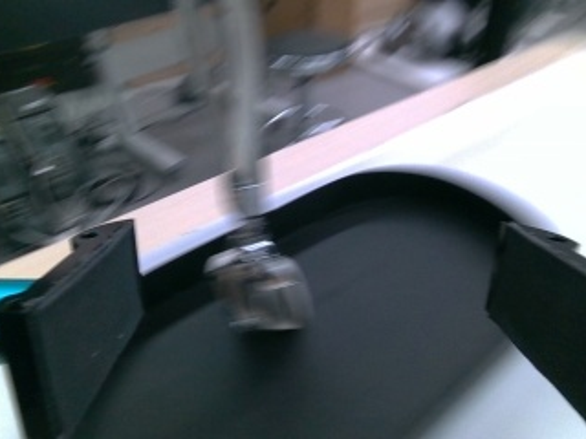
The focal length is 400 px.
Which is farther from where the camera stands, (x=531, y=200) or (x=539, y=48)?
(x=539, y=48)

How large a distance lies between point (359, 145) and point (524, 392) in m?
0.291

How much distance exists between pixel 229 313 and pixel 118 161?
5.345ft

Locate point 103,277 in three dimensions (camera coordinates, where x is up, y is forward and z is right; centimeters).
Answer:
(-1.1, 7.5, -3.7)

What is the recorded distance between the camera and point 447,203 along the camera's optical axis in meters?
0.303

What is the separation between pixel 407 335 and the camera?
0.745 ft

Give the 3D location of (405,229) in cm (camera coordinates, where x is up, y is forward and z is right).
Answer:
(-0.7, 29.5, 8.2)

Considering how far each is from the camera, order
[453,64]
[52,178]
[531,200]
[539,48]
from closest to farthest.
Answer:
[531,200]
[539,48]
[52,178]
[453,64]

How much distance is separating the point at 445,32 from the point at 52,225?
2179mm

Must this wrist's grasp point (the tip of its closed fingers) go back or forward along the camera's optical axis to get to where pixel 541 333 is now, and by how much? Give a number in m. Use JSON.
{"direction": "back", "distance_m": 0.031}

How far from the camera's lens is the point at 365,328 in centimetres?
23.1

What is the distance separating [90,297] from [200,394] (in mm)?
155

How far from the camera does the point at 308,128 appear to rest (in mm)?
1877

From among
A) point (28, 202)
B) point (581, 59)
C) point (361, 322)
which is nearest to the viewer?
point (361, 322)

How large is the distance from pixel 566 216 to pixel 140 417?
31.8cm

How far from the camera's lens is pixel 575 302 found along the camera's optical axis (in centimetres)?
7.4

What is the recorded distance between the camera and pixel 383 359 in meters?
0.216

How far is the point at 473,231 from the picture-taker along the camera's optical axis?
288mm

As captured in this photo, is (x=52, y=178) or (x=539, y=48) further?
(x=52, y=178)

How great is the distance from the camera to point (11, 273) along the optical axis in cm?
30.3

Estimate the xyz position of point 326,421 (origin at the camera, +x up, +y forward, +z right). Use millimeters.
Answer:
(-98, 192, 16)

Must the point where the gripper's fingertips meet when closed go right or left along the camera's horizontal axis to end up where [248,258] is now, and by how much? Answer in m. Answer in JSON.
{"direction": "left", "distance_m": 0.028}

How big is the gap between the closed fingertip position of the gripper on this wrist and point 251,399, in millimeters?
124

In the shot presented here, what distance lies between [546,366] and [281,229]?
0.214m

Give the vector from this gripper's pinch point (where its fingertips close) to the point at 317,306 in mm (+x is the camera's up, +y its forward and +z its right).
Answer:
(-46, 131, 10)

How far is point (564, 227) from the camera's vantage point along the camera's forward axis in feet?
0.967

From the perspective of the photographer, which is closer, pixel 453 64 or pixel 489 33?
pixel 489 33
